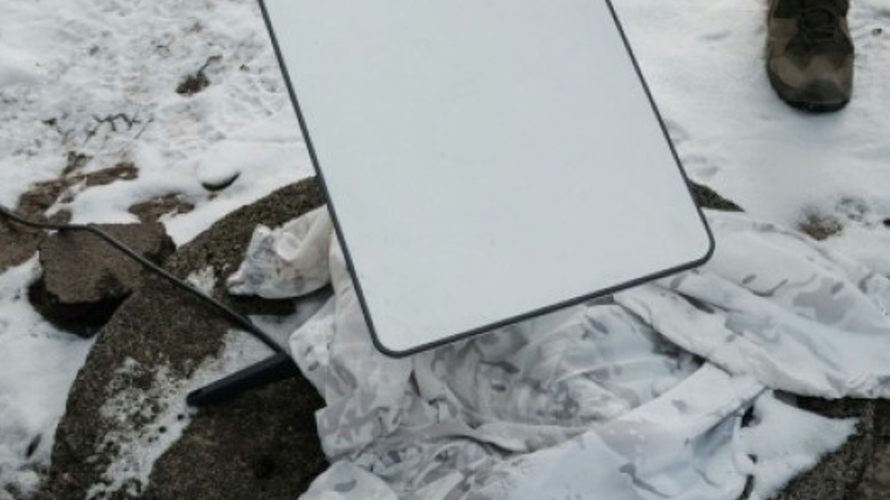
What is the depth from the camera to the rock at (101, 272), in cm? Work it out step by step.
Edge pixels: (38, 250), (175, 250)
Actual size across the view: about 27.1 cm
Size in the image = 175 - 38 = 137 px
Focal length: about 1250 px
Depth = focal length * actual size / size in the image = 1250 * 27.1 / 137 = 247.3 cm
